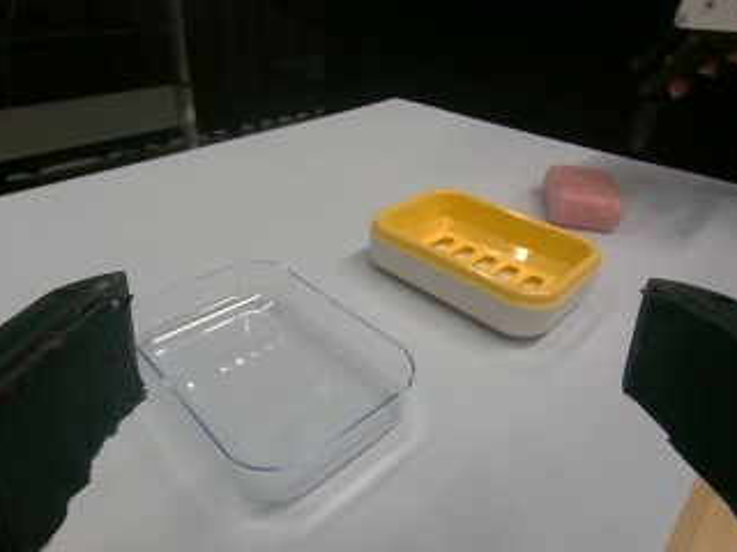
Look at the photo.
Question: Can you tell how far the pink soap bar is from the camera? (Unit: centimetres)
Answer: 39.5 cm.

Question: the tray seen at (x=289, y=376), width
(Unit: centimetres)
Answer: Approximately 9.2 cm.

Question: So how far is the pink soap bar seen at (x=583, y=201) from the tray seen at (x=289, y=376)? (Unit: centimetres)
Answer: My estimate is 28.3 cm.

Question: the depth at the tray seen at (x=289, y=376)? (Unit: centimetres)
Answer: 25.8 cm or so.

